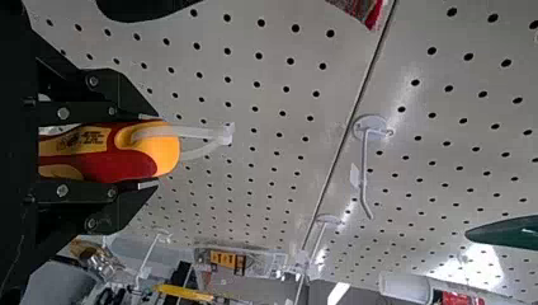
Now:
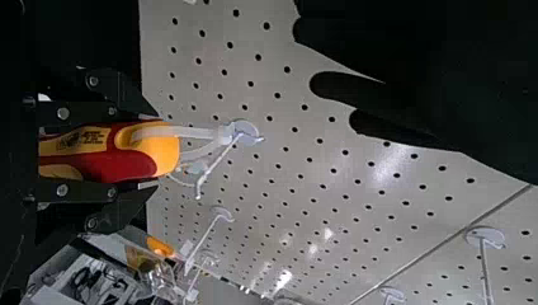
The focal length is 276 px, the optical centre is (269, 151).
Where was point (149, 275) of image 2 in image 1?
[91, 260]
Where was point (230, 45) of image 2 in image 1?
out of view
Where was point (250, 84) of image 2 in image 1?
[80, 29]
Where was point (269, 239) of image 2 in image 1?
[196, 197]
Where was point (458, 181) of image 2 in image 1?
[312, 71]
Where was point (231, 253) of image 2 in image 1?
[176, 224]
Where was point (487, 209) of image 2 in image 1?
[355, 94]
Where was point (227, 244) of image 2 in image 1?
[167, 215]
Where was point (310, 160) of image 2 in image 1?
[176, 96]
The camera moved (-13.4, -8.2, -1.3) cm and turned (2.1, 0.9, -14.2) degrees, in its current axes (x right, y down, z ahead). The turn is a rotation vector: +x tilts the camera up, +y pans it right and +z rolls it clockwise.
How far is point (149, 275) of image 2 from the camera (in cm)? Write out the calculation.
Match in image 1: (91, 260)
Lens distortion: small
With the camera's turn undone = (91, 260) rotated by (-2.1, -0.9, 14.2) degrees = (59, 224)
Parallax in x = 59 − 149 = -90 px
Pixels from centre = 59 − 269 = -210 px
Depth = (focal length × move right − pixels from centre × move ahead) ÷ parallax = (276 × (-13.4) − (-210) × (-1.3)) ÷ (-90) = (-3698.4 − 273) ÷ (-90) = -3971.4 ÷ (-90) = 44.1 cm
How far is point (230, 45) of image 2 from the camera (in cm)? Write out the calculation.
Match in image 1: out of view, so can't triangulate
Estimated depth ≈ 26.0 cm
